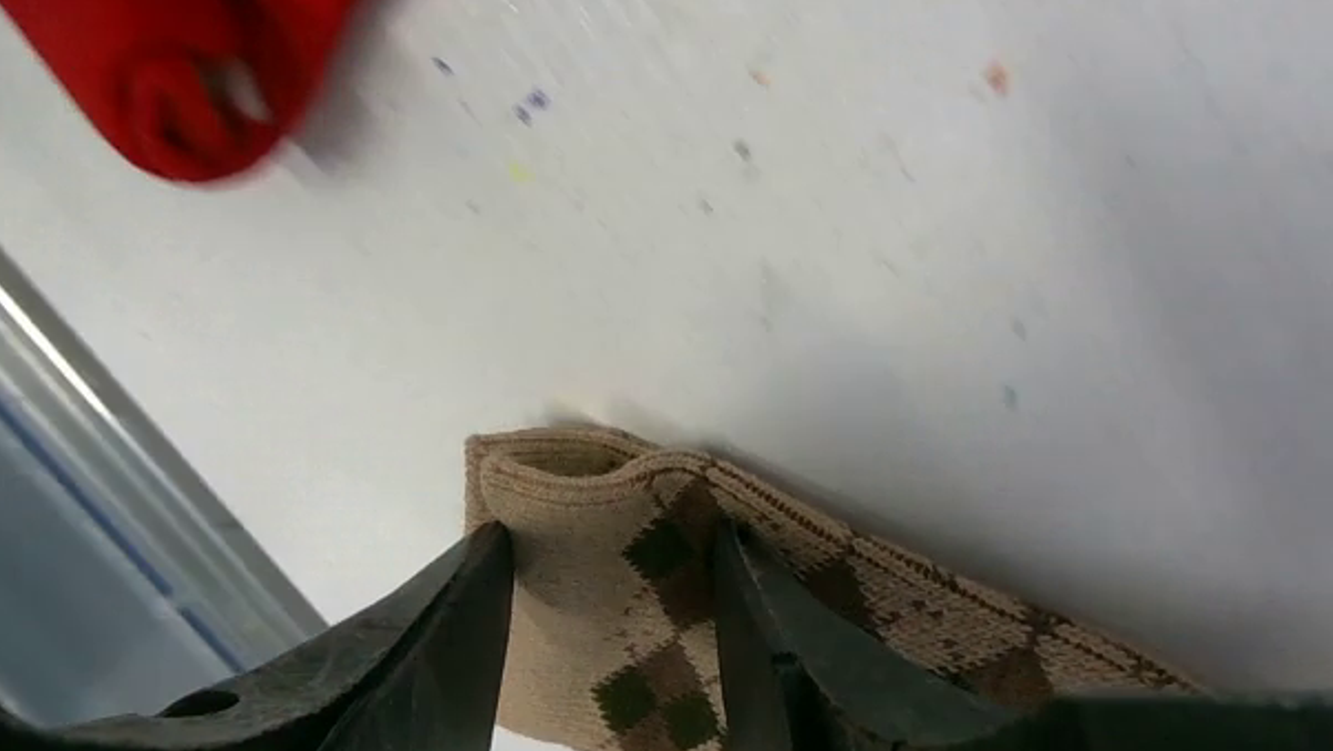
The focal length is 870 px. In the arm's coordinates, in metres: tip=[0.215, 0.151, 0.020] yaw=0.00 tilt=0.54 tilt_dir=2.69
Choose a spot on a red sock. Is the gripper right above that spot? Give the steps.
Red sock: pixel (145, 5)
Where the gripper would land: (611, 542)
Error right in the image ≈ -0.065 m
Error up in the image ≈ 0.081 m
Image right, in the arm's axes = (cos(yaw), sin(yaw)) = (cos(0.00), sin(0.00)) = (1.000, 0.000)
Image up, in the arm's axes = (-sin(yaw), cos(yaw)) = (0.000, 1.000)
Move = error right × image right + error up × image up = -0.065 × (1.000, 0.000) + 0.081 × (0.000, 1.000) = (-0.065, 0.081) m
Goal = tip + move = (0.215, 0.151) + (-0.065, 0.081) = (0.150, 0.232) m
Length of the move = √((-0.065)² + 0.081²) = 0.104 m
Lined up (within 0.02 m)? 0.104 ≥ 0.02, so no
